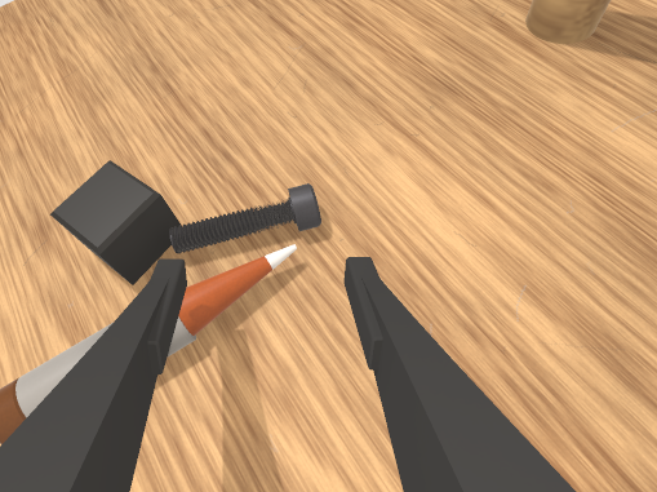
(1) Along the hand's own axes, what displacement gets it to the marker near x=190, y=322? I need it in centimeters. A rough figure will do. Leave out the unit. Count right and down and forward as positive.
Solution: -2, 2, 0
(2) Find: distance between gripper tips and the block near x=119, y=221. I need it in centimeters. A rough figure will do. Leave out the unit.
Solution: 5
(3) Side of the spot at x=146, y=276 with respect to the end effector: left or right?
Solution: left
(4) How far left or right should I steer the arm to line up with the spot at x=362, y=114? I need it in centimeters. A rough figure will do. Leave out the unit. Use signs: + is right.
Solution: 4
(5) up/down in my cam frame to face the spot at x=362, y=114
Solution: up
(6) What's the spacing between the jaw tips and the bolt near x=249, y=221? I need it in centimeters. A rough figure will do. Leave out the unit.
Solution: 3
(7) Where along the depth axis is the spot at x=146, y=276, counting from the camera? I need it in centimeters. A rough figure will do. Leave out the unit.
Solution: 16
(8) I need the approach-axis distance from the fingertips to the spot at x=362, y=114. I need it in centimeters. A rough figure will do. Leave out the unit.
Solution: 8
